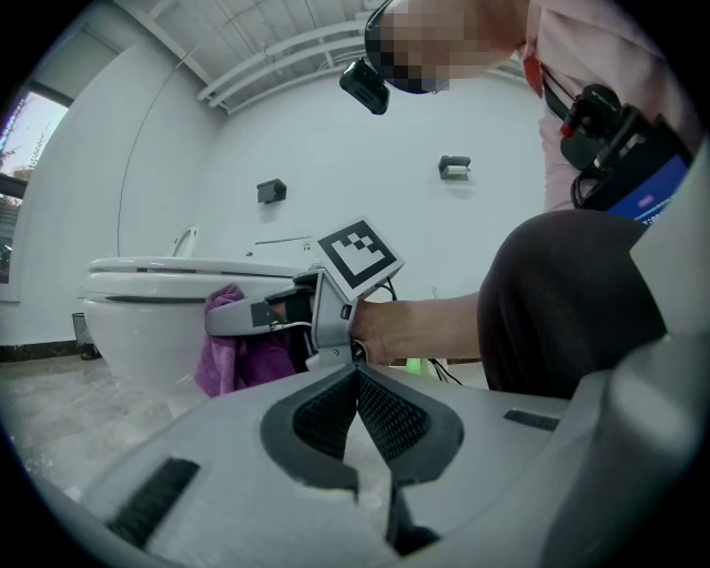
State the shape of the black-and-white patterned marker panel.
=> The marker panel is square.
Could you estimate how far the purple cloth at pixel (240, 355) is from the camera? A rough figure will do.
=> 13 cm
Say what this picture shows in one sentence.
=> A person using a hand-worn gripper holds a purple cloth against the side of a white toilet in a white-walled room.
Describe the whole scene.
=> A wide-angle view shows a bathroom with white walls, exposed pipes on the ceiling and a white toilet on the left. A person in a pink top and dark pants leans in from the right, with a gripper device on one hand pressing a purple cloth to the toilet. Two dark fixtures are mounted on the back wall, and part of a window is visible at the far left.
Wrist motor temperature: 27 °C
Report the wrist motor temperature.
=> 27 °C
